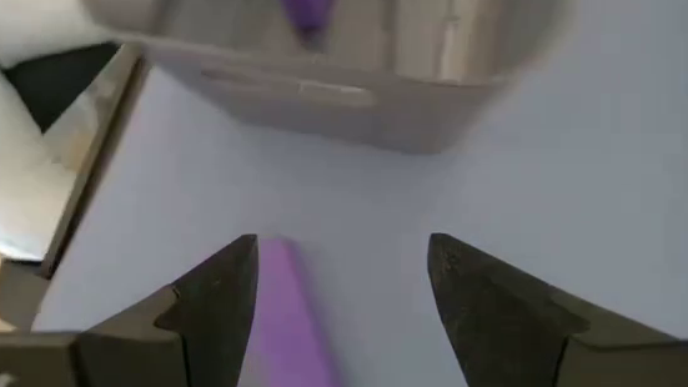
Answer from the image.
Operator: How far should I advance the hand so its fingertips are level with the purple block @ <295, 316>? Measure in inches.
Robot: 1 inch
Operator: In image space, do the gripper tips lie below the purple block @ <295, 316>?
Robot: No
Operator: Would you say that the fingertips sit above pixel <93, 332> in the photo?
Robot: Yes
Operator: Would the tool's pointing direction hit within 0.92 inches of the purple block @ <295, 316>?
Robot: No
